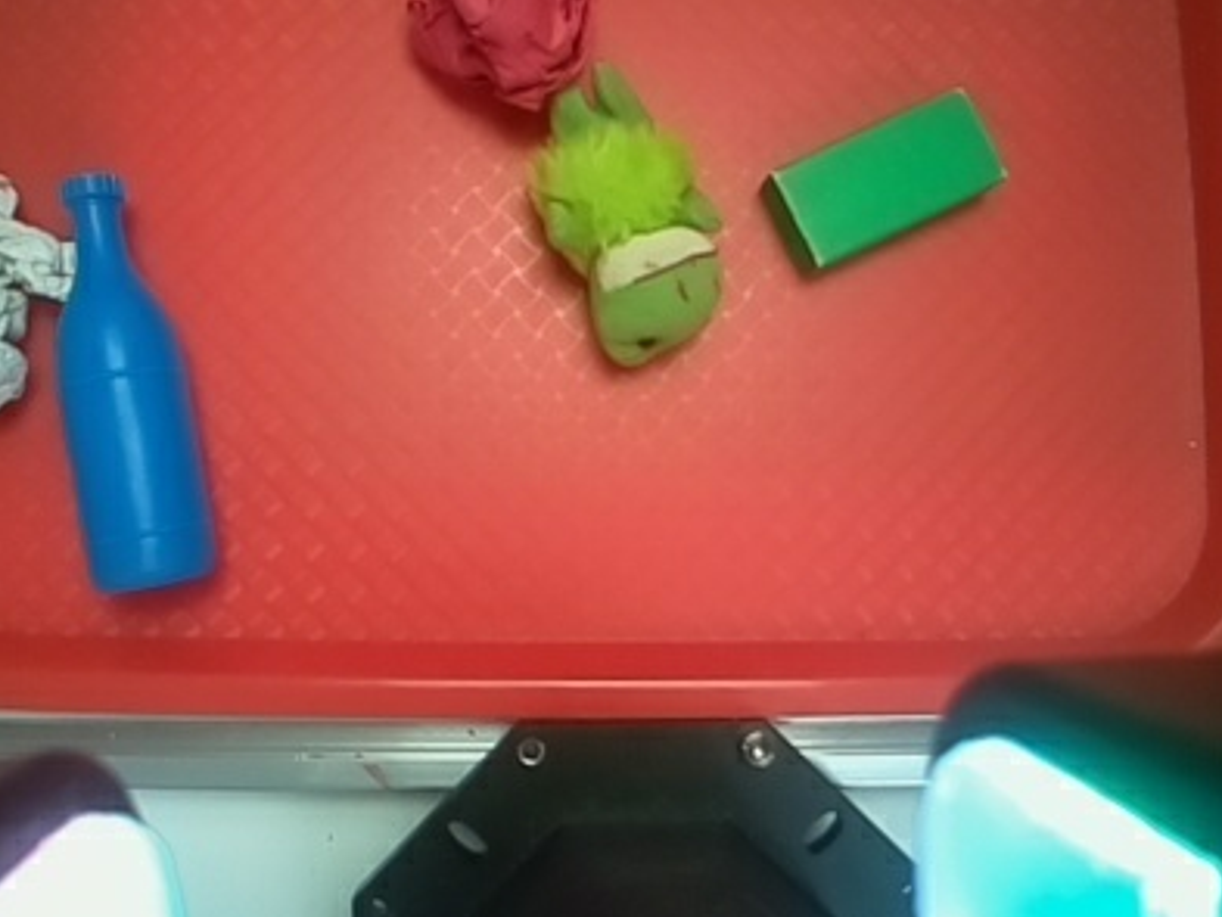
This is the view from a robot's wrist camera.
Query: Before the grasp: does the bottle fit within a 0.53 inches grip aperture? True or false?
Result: False
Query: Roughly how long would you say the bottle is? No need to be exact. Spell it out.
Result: Four inches
